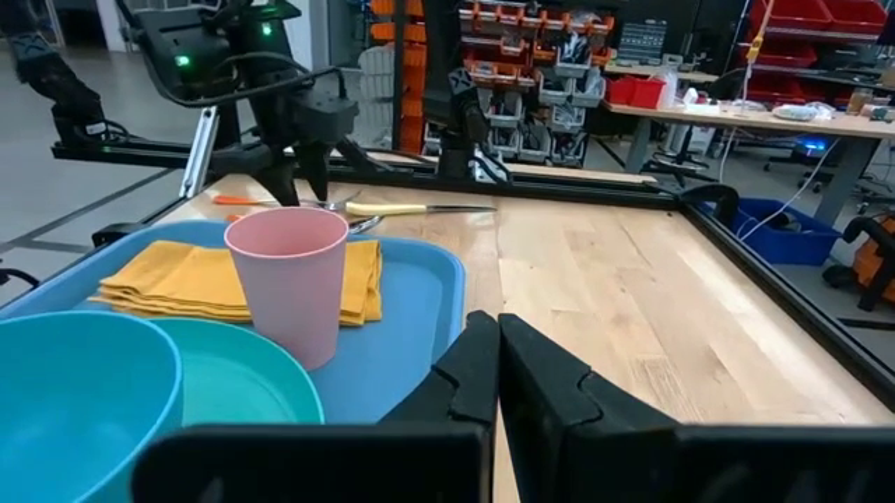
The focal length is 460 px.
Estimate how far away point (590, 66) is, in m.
2.140
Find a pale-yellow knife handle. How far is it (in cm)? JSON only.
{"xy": [355, 208], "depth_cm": 62.2}
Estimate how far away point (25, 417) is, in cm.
25.5
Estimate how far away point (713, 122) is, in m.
2.128
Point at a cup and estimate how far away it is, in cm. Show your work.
Pixel: (287, 239)
Edge pixels: (276, 341), (289, 207)
Size in the image = sqrt((289 - 276)^2 + (341 - 207)^2) = 135 px
Physical size: about 10.4 cm
Distance from the camera = focal length * physical size / size in the image = 460 * 10.4 / 135 = 35.4 cm
